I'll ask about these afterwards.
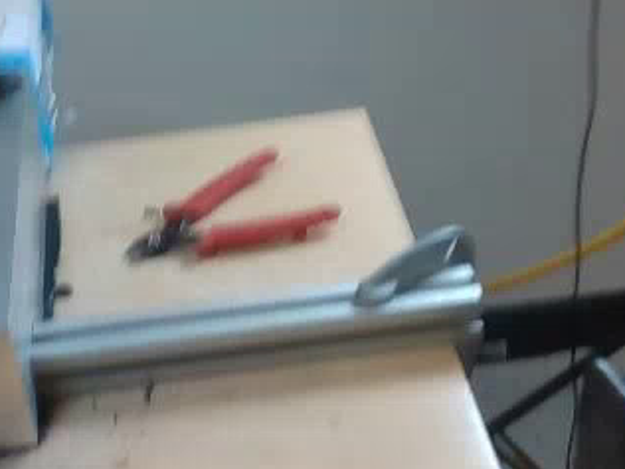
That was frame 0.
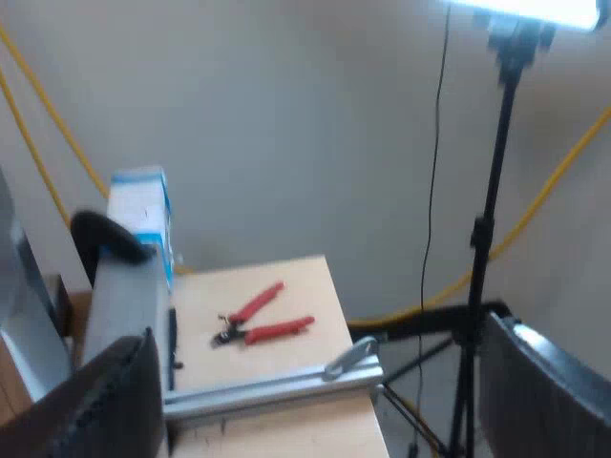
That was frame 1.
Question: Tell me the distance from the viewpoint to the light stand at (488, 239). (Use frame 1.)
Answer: 1060 millimeters.

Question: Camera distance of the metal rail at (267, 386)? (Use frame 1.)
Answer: 660 millimeters.

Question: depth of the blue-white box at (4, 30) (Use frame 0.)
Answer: 863 millimeters.

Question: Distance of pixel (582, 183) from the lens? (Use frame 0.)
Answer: 1646 millimeters.

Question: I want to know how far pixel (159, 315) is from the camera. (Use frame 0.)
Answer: 659 millimeters.

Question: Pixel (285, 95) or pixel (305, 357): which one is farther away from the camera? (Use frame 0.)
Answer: Pixel (285, 95).

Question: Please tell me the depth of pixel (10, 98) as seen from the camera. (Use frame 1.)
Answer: 1181 millimeters.

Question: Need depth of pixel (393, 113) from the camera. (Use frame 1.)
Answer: 1398 millimeters.

